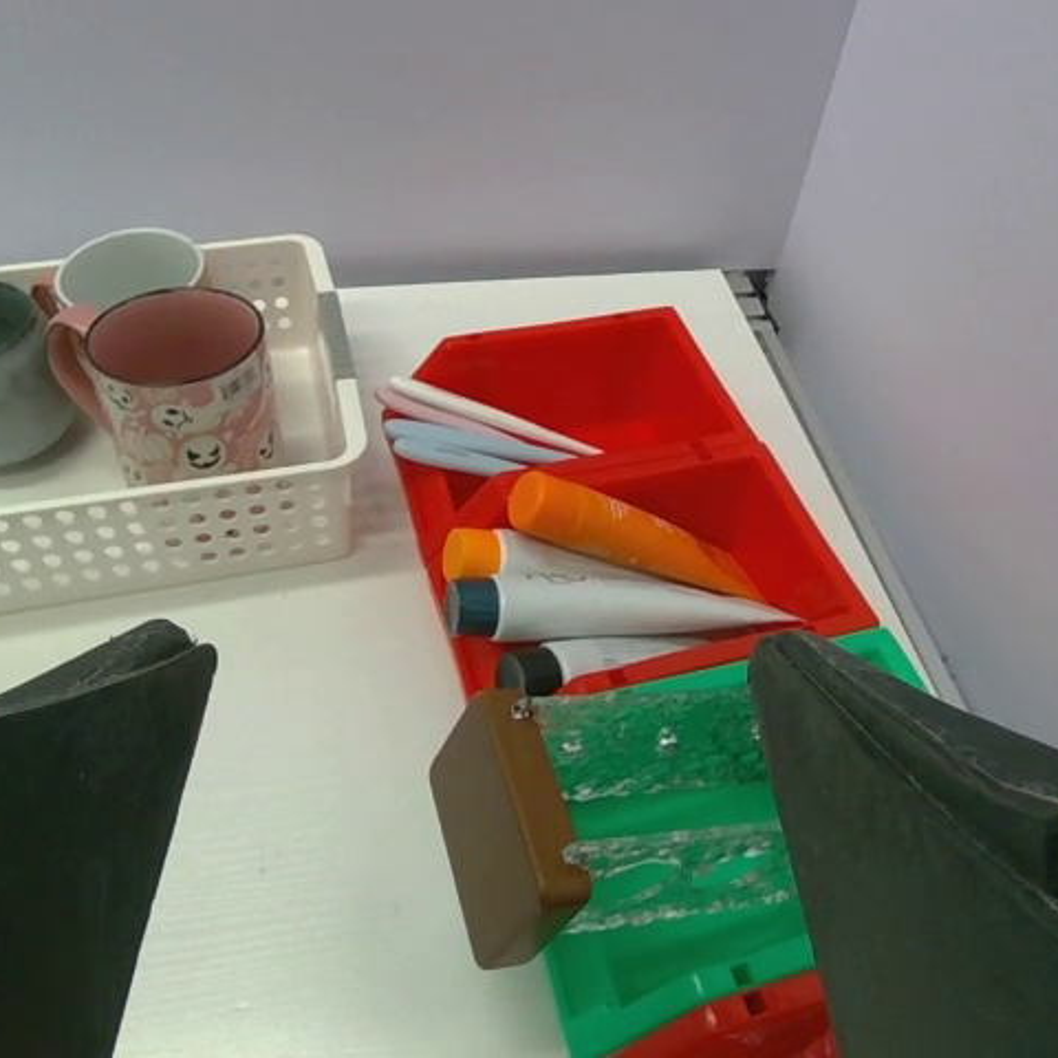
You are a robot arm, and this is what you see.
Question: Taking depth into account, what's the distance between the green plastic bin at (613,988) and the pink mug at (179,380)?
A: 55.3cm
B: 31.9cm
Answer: B

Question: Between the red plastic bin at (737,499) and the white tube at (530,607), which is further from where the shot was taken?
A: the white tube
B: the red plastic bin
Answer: B

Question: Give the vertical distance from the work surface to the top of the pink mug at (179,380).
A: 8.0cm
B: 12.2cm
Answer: B

